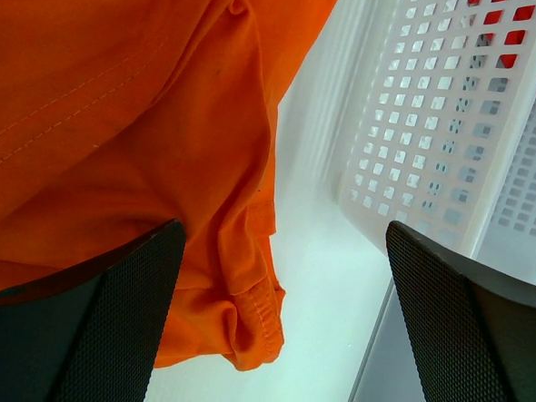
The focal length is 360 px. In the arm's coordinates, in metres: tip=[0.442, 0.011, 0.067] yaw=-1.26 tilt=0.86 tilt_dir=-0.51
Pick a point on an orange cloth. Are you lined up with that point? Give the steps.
Orange cloth: at (145, 75)
Where the gripper would land, going straight down: (252, 210)
Gap right in the picture ≈ -0.042 m
Gap up in the picture ≈ 0.061 m
Picture right, in the arm's axes = (cos(yaw), sin(yaw)) = (cos(-1.26), sin(-1.26)) = (0.306, -0.952)
Picture up, in the arm's axes = (-sin(yaw), cos(yaw)) = (0.952, 0.306)
Move = gap right × picture right + gap up × picture up = -0.042 × (0.306, -0.952) + 0.061 × (0.952, 0.306) = (0.045, 0.059) m
New position = tip + move = (0.442, 0.011) + (0.045, 0.059) = (0.487, 0.070) m
Length of the move = √(0.045² + 0.059²) = 0.074 m
Lined up (within 0.02 m)? 0.074 ≥ 0.02, so no
